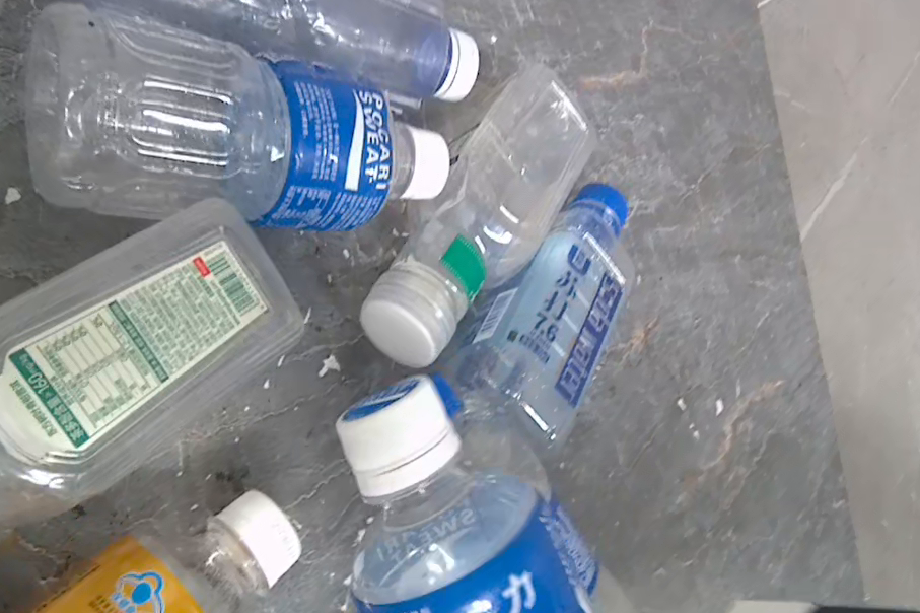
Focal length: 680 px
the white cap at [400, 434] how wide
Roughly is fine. ~0.03 meters
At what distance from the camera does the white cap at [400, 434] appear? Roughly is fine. ~0.19 meters
